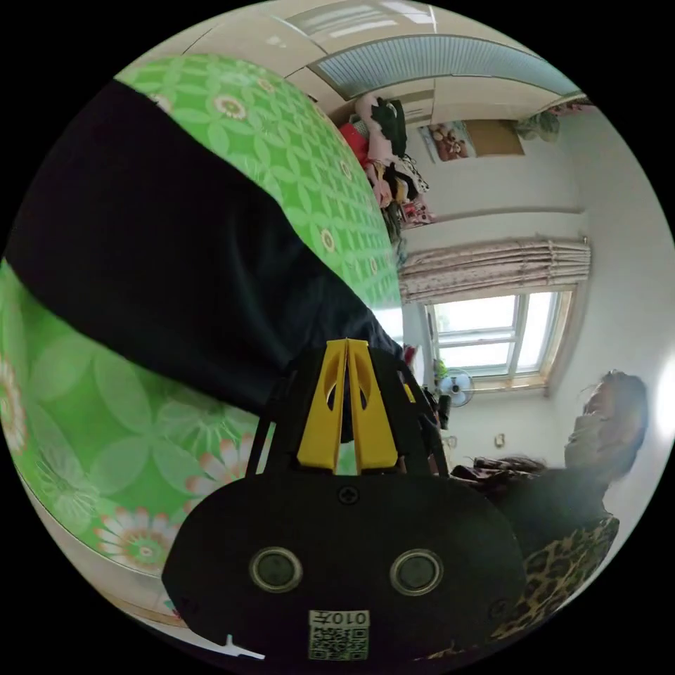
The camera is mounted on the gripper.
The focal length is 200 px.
Query: Checking: how far is the point at column 433, row 373 from my camera right now?
Result: approx. 10.1 feet
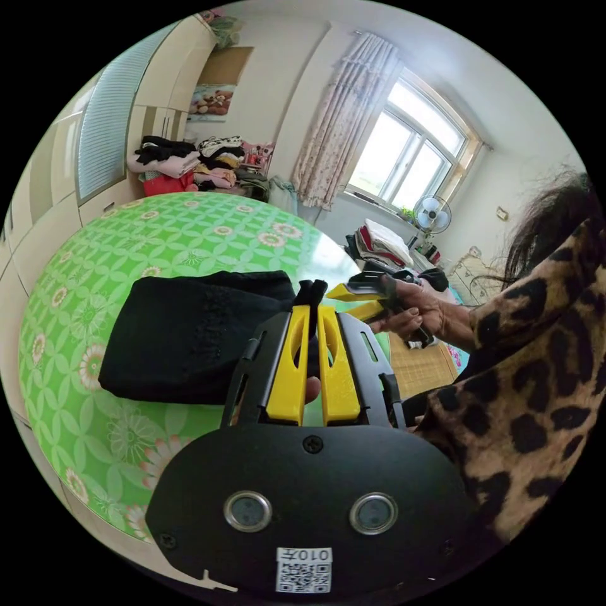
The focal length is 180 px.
Query: Checking: how far is the point at column 375, row 169 from my camera right now?
Result: approx. 6.9 feet
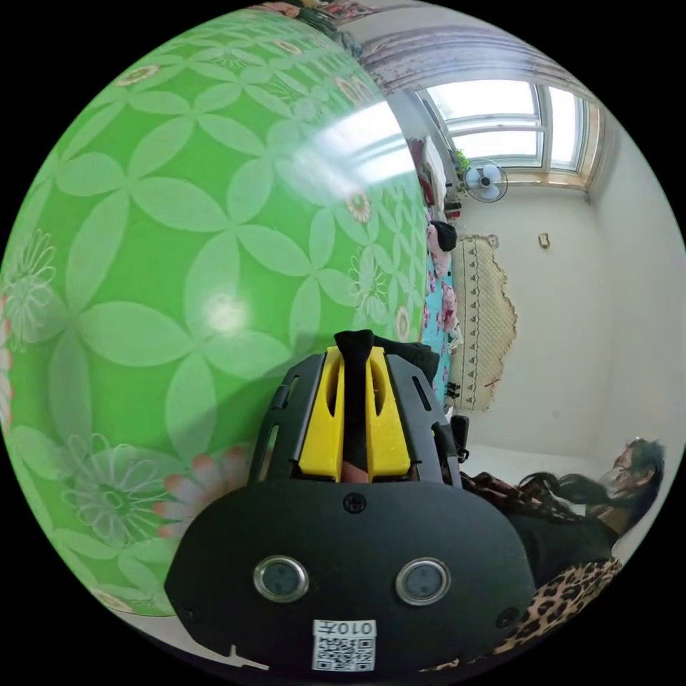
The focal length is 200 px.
Query: Checking: how far is the point at column 484, row 207 from my camera right now?
Result: approx. 7.0 feet
